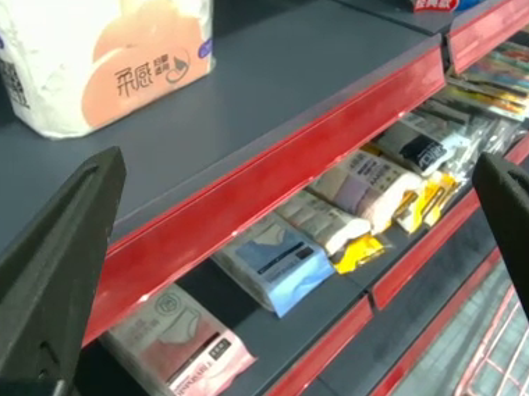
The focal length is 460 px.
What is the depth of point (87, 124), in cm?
31.9
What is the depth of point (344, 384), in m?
1.023
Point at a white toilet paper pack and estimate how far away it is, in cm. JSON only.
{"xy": [180, 352], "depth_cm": 61.7}
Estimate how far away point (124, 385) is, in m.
0.622
